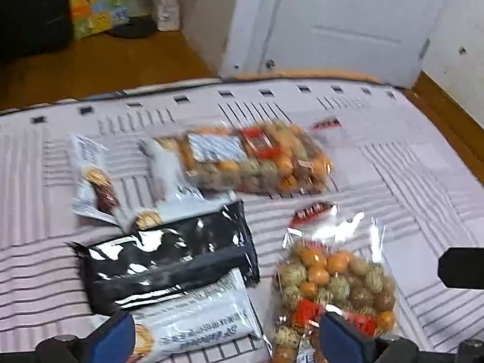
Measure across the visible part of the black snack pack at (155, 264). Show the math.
Physical span: about 12.4 cm
Endpoints: (82, 283), (253, 241)
Span in the image = sqrt((253 - 82)^2 + (283 - 241)^2) = 176 px
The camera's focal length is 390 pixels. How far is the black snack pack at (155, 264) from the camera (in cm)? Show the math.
Depth = focal length * physical span / span in the image = 390 * 12.4 / 176 = 27.5 cm
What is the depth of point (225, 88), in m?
0.462
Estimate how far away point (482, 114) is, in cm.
131.0
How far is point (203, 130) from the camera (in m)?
0.357
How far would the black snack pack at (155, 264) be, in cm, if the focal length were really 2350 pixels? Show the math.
Depth = focal length * physical span / span in the image = 2350 * 12.4 / 176 = 165.6 cm
